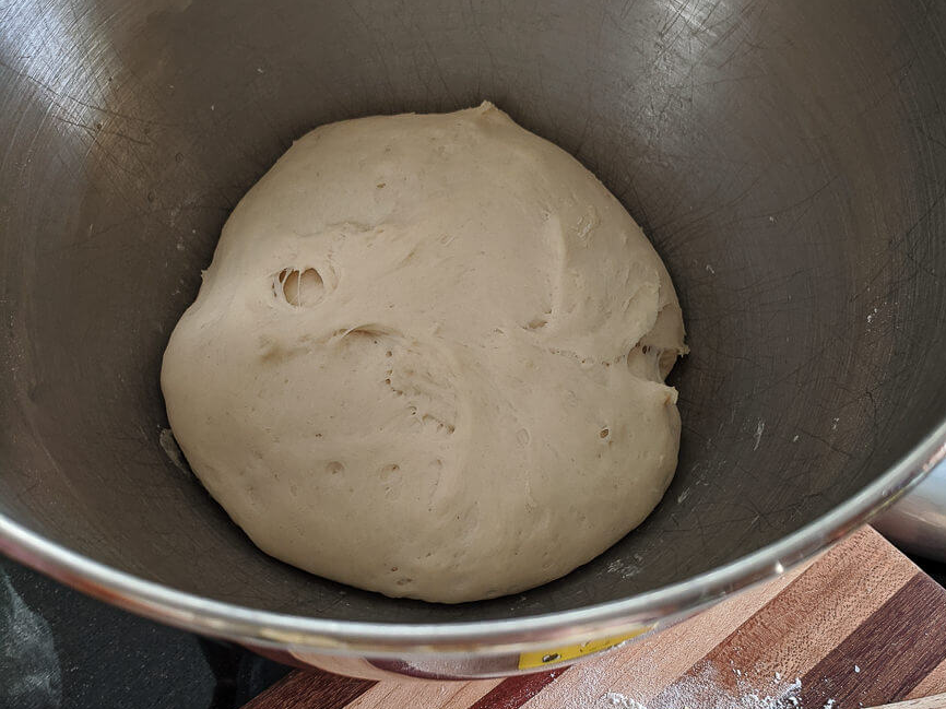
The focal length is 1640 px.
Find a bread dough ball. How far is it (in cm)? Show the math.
Position in the image: (432, 358)
Edge pixels: (176, 328), (673, 390)
Apparent span = sqrt((673 - 176)^2 + (390 - 328)^2) = 501 px
Real span: about 18.1 cm
Depth = focal length * real span / apparent span = 1640 * 18.1 / 501 = 59.2 cm
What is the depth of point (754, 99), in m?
0.62
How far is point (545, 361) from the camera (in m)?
0.60
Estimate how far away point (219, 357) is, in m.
0.59
